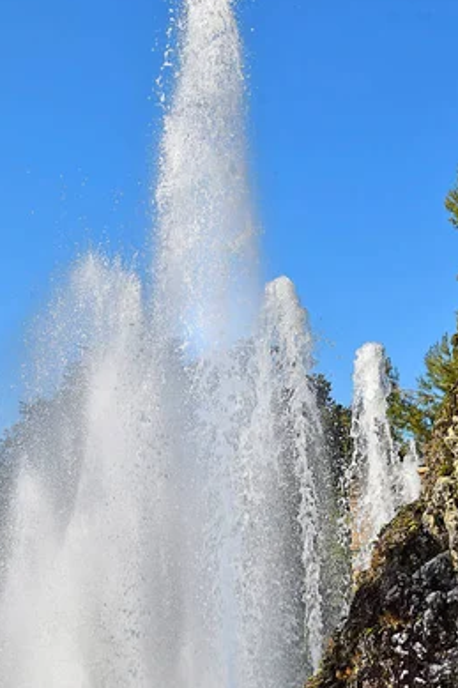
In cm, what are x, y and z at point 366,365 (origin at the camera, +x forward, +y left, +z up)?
(1890, -299, -47)

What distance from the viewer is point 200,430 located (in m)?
12.1

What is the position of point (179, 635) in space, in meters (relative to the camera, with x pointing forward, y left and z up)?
(9.75, 0.57, -3.35)

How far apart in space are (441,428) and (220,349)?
28.3 feet

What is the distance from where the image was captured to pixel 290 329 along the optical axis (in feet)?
50.4

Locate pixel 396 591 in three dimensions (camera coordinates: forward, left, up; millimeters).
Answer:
(3420, -666, -984)

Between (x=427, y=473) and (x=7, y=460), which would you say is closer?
(x=427, y=473)

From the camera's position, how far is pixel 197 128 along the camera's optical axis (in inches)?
503

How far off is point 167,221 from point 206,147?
122 centimetres

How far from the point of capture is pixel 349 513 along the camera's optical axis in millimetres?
17281

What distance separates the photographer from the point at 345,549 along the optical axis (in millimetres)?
17062

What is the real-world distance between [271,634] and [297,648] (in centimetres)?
133

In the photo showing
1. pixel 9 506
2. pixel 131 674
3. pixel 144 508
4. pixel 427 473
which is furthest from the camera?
pixel 9 506

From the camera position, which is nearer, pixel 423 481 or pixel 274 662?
pixel 423 481

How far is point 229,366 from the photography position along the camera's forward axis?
12.6 metres

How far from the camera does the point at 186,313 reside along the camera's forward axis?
12503 mm

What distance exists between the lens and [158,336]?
13184 millimetres

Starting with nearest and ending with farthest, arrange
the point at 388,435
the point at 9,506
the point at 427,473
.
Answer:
the point at 427,473
the point at 9,506
the point at 388,435

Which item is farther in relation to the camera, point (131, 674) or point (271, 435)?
point (271, 435)

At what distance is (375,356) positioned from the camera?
19028 millimetres

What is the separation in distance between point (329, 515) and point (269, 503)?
16.8 ft

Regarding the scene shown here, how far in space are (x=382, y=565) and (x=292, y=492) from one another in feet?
32.7

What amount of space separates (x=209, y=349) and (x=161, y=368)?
916mm
